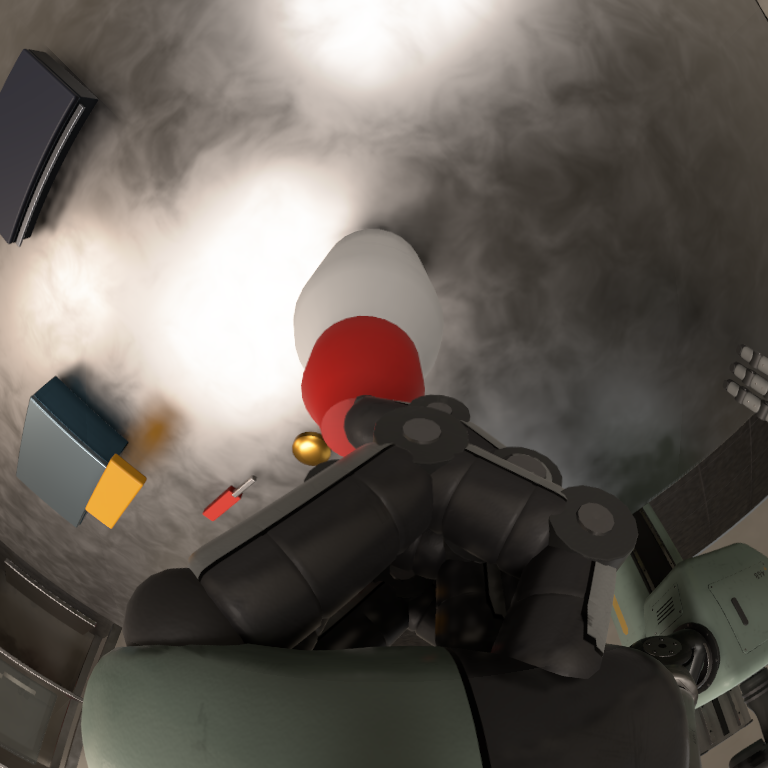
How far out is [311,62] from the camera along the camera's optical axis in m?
0.228

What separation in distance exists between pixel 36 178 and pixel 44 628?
8.938 feet

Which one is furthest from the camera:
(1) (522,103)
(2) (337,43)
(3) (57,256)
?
(3) (57,256)

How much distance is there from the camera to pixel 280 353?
0.362m

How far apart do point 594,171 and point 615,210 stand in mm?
43

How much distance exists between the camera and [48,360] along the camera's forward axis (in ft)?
1.175

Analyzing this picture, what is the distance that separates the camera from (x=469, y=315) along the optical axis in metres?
0.344

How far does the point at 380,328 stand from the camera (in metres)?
0.155

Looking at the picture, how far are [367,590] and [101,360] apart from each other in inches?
17.16

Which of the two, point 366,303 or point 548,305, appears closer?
point 366,303

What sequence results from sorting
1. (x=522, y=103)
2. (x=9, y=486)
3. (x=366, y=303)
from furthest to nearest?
1. (x=9, y=486)
2. (x=522, y=103)
3. (x=366, y=303)

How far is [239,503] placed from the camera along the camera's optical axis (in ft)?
1.543

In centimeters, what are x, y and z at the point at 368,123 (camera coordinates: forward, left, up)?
(25.8, 1.3, 21.1)

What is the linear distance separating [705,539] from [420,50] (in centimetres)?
330.9

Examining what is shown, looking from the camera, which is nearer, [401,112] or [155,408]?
[401,112]

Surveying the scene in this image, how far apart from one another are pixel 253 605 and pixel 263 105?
0.342 metres

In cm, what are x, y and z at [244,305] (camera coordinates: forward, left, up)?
(33.6, 13.1, 7.4)

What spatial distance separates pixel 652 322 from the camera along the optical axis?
343 mm

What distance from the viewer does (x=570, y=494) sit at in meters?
0.055

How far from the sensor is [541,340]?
0.356 metres

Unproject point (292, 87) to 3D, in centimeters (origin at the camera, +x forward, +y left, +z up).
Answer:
(23.9, 7.5, 24.3)

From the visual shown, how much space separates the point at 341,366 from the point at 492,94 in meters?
0.277

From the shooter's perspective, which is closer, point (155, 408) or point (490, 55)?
point (490, 55)
